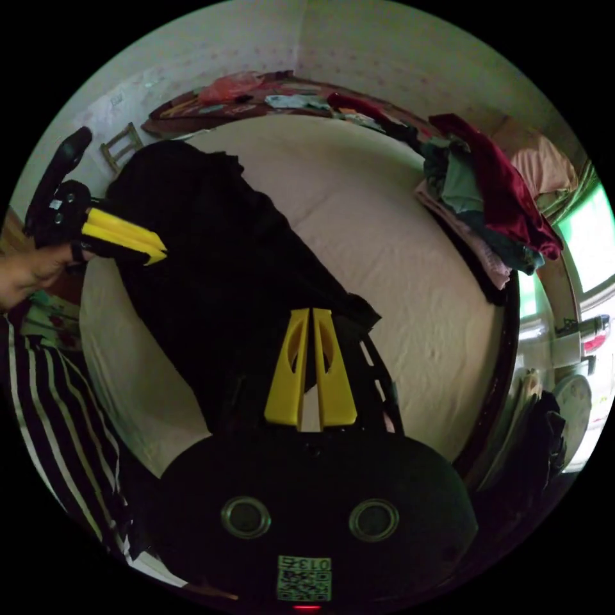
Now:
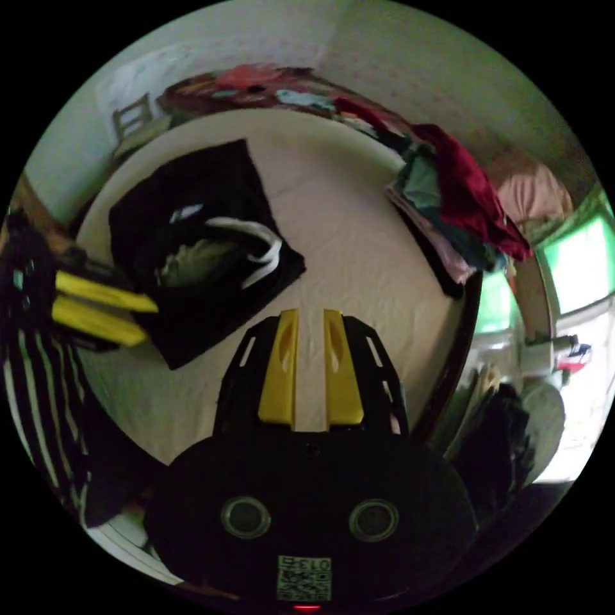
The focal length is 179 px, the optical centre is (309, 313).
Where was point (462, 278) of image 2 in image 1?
[504, 283]
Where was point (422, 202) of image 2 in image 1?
[463, 207]
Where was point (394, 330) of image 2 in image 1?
[450, 354]
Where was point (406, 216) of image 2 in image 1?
[441, 219]
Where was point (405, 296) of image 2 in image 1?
[455, 315]
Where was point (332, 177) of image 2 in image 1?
[359, 185]
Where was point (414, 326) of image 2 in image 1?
[466, 345]
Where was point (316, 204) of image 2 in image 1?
[352, 219]
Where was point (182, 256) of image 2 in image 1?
moved
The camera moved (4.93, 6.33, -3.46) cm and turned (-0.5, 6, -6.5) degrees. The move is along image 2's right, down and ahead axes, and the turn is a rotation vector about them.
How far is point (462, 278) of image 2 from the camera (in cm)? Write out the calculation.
Same point in image 1: (504, 283)
Lens distortion: too large to triangulate
Depth ≈ 33.3 cm
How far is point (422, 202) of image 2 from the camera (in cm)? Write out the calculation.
Same point in image 1: (463, 207)
Lens distortion: too large to triangulate
Depth ≈ 29.0 cm
